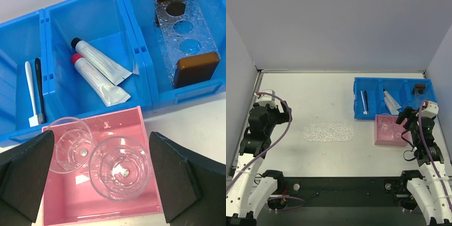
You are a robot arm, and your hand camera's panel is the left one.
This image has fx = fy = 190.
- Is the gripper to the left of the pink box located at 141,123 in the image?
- yes
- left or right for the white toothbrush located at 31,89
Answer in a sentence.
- For the white toothbrush located at 31,89, it's left.
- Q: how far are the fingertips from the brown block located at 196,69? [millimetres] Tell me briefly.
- 220 mm in a straight line.
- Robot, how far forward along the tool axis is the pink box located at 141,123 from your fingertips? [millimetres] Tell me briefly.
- 82 mm or so.
